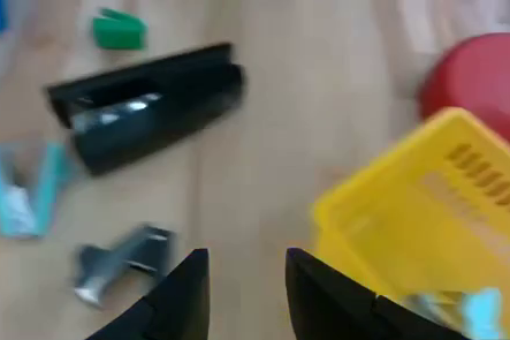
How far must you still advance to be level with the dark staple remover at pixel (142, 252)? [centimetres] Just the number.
7.7
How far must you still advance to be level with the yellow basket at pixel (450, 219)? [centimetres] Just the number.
11.4
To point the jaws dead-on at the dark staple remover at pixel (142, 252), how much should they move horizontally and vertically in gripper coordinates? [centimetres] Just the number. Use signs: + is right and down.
[-5.1, 3.5]
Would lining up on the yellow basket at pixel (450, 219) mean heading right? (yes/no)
yes
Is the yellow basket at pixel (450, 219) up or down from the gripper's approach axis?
down
